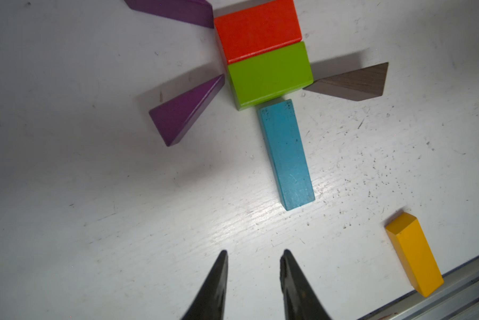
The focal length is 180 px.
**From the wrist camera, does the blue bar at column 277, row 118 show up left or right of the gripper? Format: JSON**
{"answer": "right"}

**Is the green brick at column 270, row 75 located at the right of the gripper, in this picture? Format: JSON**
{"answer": true}

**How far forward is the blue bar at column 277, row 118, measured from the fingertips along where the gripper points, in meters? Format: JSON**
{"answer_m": 0.09}

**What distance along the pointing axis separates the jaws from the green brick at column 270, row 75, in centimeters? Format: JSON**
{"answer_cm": 8}

